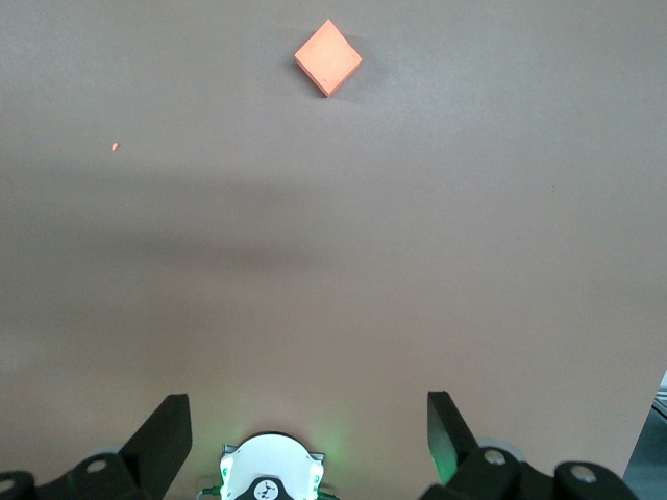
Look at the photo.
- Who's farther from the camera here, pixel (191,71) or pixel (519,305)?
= pixel (519,305)
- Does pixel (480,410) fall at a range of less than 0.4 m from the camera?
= No.
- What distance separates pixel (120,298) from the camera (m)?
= 0.65
